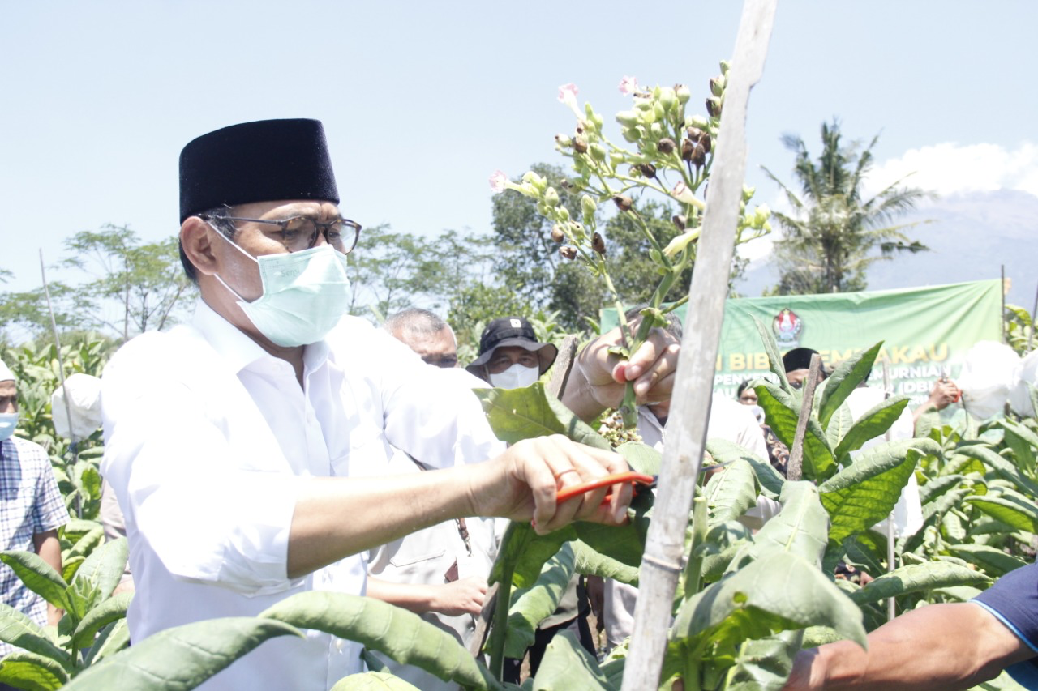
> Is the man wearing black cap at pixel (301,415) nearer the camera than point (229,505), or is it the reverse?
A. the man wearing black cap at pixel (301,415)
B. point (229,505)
B
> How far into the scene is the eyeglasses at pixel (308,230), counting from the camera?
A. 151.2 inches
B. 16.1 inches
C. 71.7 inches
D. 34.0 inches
C
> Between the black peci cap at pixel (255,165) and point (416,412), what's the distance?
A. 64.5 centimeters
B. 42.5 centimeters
B
